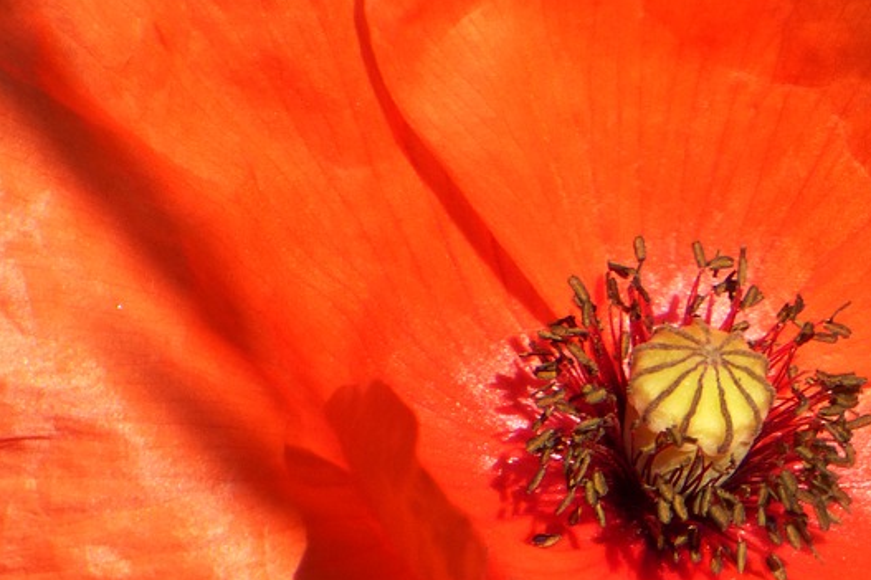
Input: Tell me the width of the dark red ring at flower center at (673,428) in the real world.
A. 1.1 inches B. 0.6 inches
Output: B. 0.6 inches
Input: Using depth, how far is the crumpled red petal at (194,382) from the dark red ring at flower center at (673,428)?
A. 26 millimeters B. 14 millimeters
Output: A. 26 millimeters
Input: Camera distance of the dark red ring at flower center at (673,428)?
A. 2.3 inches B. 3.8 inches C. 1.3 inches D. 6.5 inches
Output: D. 6.5 inches
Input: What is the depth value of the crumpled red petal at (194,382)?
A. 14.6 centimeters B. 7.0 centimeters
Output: A. 14.6 centimeters
